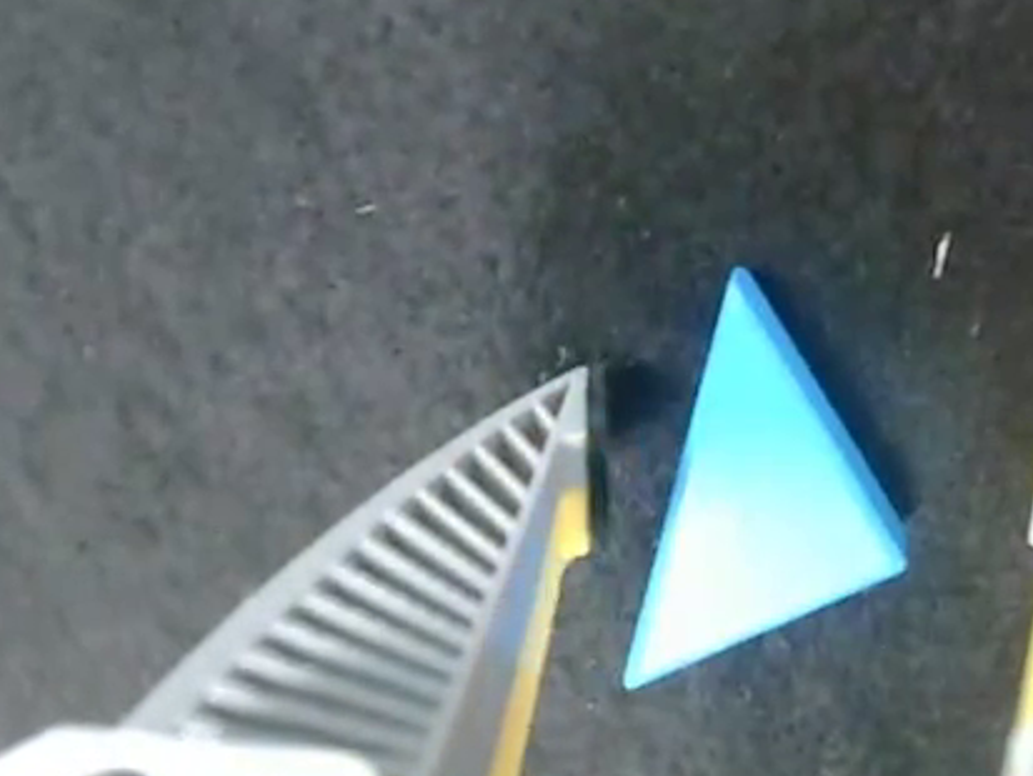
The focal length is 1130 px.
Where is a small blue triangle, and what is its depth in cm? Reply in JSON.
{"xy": [781, 524], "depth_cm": 11.6}
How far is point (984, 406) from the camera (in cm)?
11.2
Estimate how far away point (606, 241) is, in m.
0.110
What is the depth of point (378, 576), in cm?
9.3
